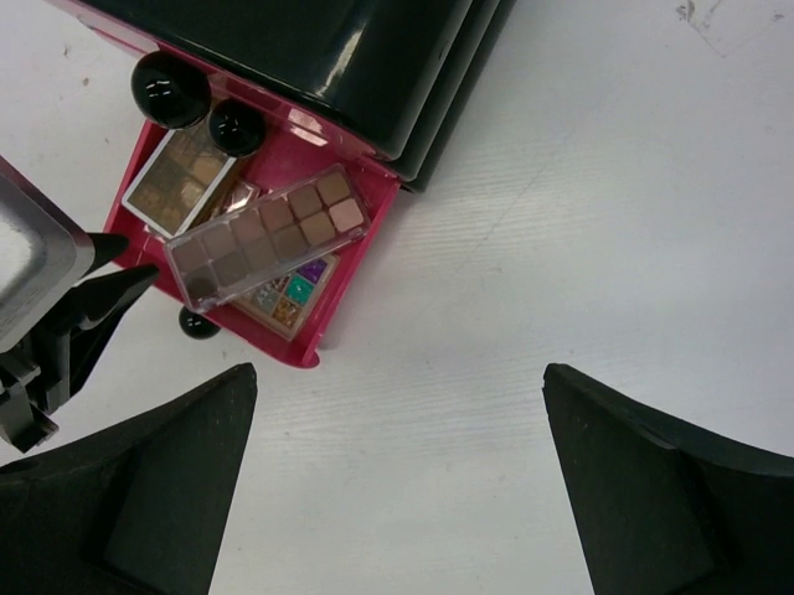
[request] distance from camera to the multicoloured palette at (282, 304) (inches)? Just the number.
[reply] 13.7
[request] For alignment with the multicoloured palette at (282, 304), would you move the gripper left or right?
[reply] left
